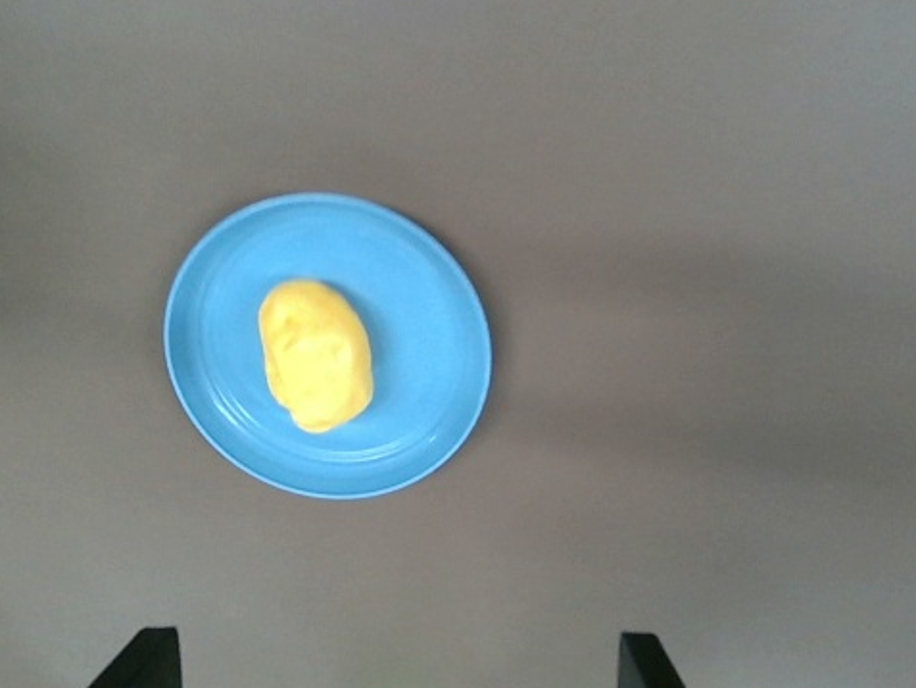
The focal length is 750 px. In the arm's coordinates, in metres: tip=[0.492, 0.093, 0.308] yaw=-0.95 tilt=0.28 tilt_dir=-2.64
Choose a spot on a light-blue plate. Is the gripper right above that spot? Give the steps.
Light-blue plate: at (409, 293)
Where the gripper would land: (449, 284)
Offset right in the picture ≈ -0.025 m
Offset up in the picture ≈ -0.007 m
Picture right, in the arm's axes = (cos(yaw), sin(yaw)) = (cos(-0.95), sin(-0.95)) = (0.582, -0.813)
Picture up, in the arm's axes = (-sin(yaw), cos(yaw)) = (0.813, 0.582)
Move = offset right · picture right + offset up · picture up = -0.025 · (0.582, -0.813) + (-0.007) · (0.813, 0.582) = (-0.020, 0.016) m
New position = tip + move = (0.492, 0.093) + (-0.020, 0.016) = (0.472, 0.109) m
Distance to move = √((-0.020)² + 0.016²) = 0.026 m
Lined up (within 0.02 m)? 0.026 ≥ 0.02, so no
